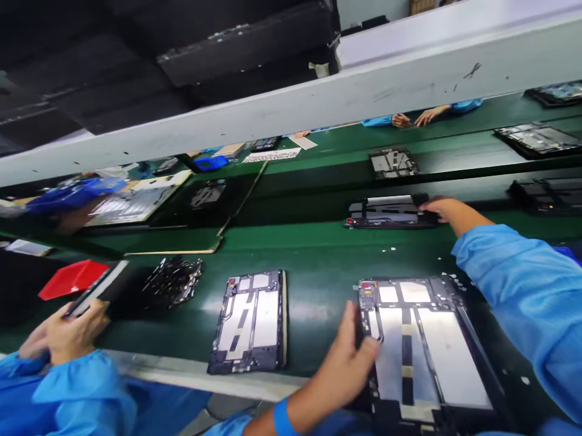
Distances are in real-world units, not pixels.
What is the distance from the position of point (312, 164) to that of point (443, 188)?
56.1 cm

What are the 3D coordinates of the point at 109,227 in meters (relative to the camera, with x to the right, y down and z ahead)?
(-0.885, 0.066, 1.125)

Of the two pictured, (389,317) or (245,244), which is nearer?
(389,317)

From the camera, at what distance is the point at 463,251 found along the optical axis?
0.28 meters

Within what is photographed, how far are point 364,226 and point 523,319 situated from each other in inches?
15.02

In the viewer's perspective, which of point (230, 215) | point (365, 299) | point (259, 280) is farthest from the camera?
point (230, 215)

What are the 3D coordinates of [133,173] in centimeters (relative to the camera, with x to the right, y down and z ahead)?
(-111.7, -42.6, 161.7)

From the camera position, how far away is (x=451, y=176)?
1.852ft

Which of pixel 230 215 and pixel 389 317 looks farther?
pixel 230 215

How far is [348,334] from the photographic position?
0.29 m

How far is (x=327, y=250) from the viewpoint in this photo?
1.758 feet

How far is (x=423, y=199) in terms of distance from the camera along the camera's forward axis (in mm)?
522

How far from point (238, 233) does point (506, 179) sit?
86.4 cm

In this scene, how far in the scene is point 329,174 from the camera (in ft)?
2.51

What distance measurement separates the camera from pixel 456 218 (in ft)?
1.07

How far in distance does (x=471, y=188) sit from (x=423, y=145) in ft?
1.33

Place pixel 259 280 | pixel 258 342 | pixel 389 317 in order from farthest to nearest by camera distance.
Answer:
pixel 259 280 > pixel 258 342 > pixel 389 317

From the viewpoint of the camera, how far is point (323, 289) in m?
0.47

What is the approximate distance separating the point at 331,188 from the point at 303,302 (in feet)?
1.56

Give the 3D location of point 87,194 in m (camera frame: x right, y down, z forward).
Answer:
(-1.261, -0.196, 1.450)

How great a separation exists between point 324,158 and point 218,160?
0.61 meters

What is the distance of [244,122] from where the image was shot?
225 millimetres
